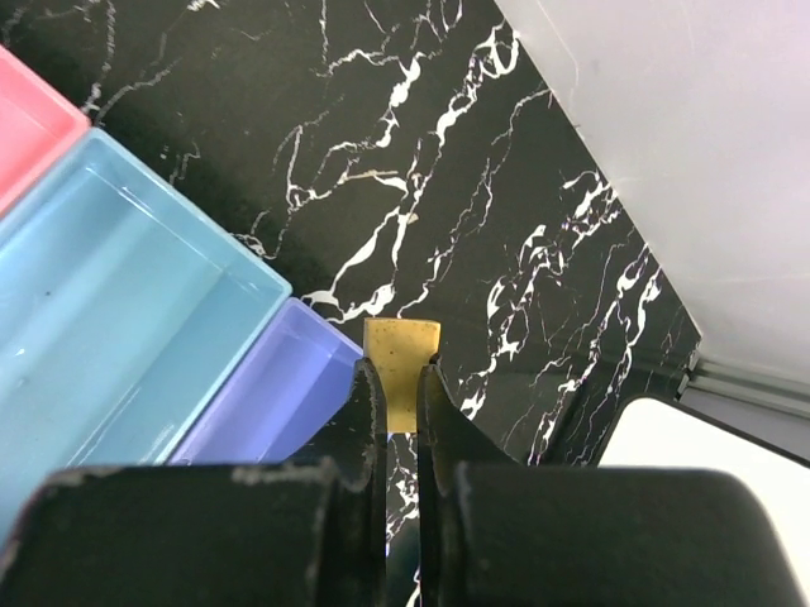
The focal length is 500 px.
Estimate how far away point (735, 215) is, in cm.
33.9
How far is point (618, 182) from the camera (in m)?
0.377
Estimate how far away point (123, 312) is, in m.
0.203
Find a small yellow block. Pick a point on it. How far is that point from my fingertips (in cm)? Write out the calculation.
Where the fingertips would meet: pixel (404, 373), depth: about 14.9 cm
Small yellow block: pixel (403, 368), depth: about 15.1 cm
Ahead = object depth - fingertip depth = 15.1 - 14.9 = 0.2 cm
Right of the fingertips: about 0.0 cm
Down from the fingertips: about -0.1 cm
Straight-line distance = sqrt(ahead^2 + right^2 + down^2) = sqrt(0.2^2 + 0.0^2 + (-0.1)^2) = 0.2 cm
